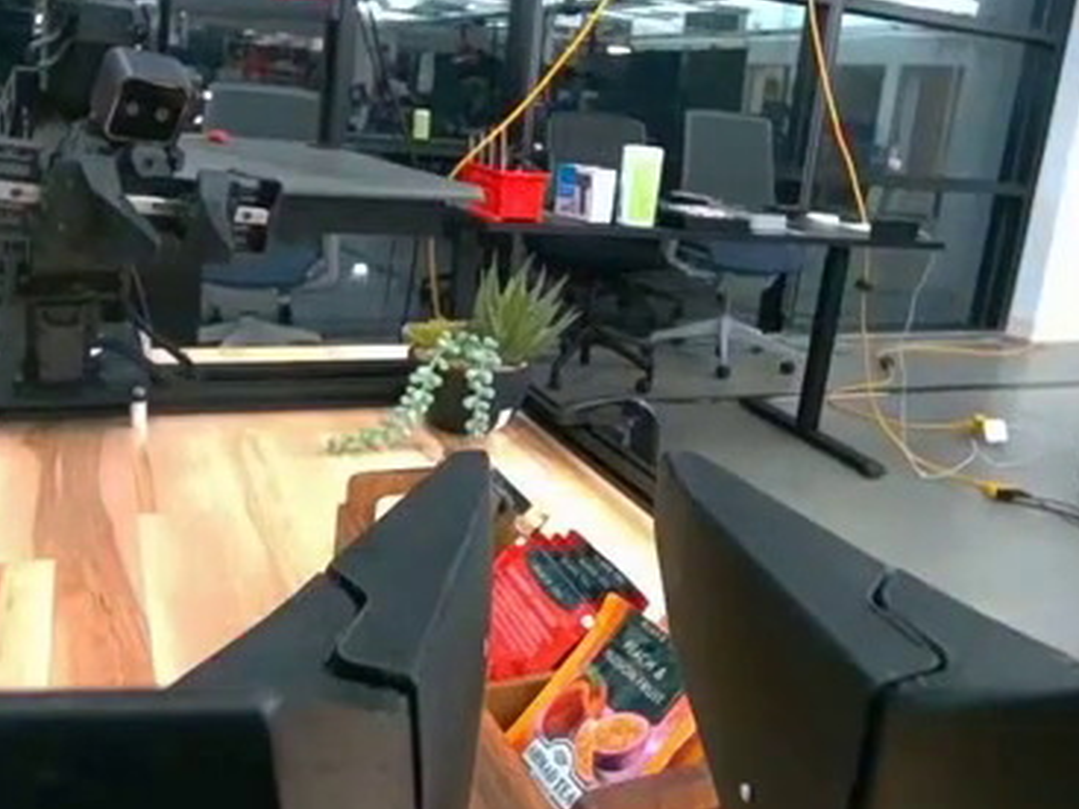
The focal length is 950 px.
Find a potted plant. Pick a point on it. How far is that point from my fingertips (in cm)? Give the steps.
Where the fingertips would meet: pixel (589, 484), depth ~ 10.9 cm
Potted plant: pixel (476, 353), depth ~ 71.7 cm
Ahead = object depth - fingertip depth = 71.7 - 10.9 = 60.8 cm
Right of the fingertips ~ -2.6 cm
Down from the fingertips ~ 0.4 cm
Straight-line distance = sqrt(ahead**2 + right**2 + down**2) = sqrt(60.8**2 + (-2.6)**2 + 0.4**2) = 60.9 cm
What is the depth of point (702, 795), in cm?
28.1
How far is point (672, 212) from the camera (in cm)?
262.1
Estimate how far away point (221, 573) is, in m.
0.509
